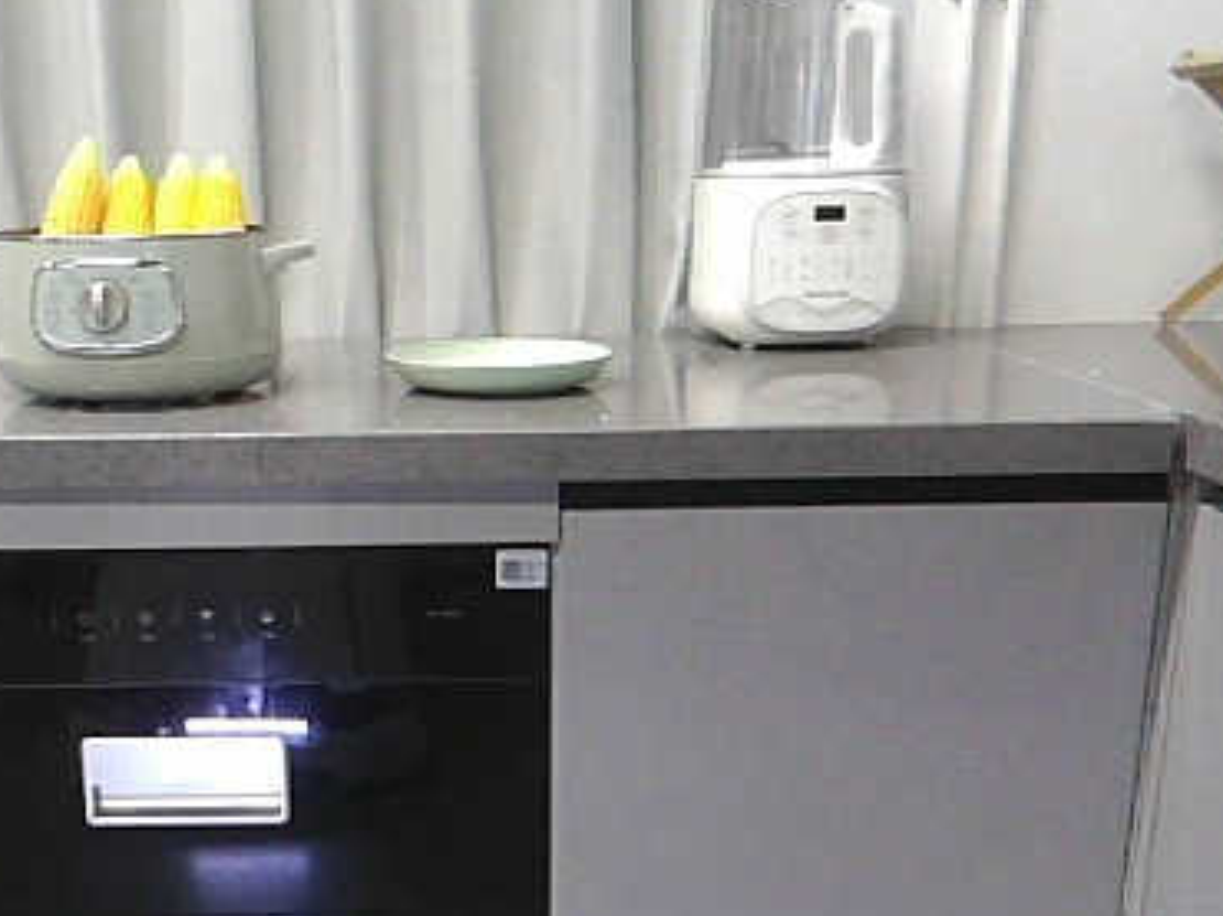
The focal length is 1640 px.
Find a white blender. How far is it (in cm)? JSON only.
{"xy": [798, 209], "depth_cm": 153.4}
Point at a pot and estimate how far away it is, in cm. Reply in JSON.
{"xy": [107, 319], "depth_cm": 132.5}
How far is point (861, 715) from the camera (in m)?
1.262
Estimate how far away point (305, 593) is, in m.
1.235
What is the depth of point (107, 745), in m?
1.278
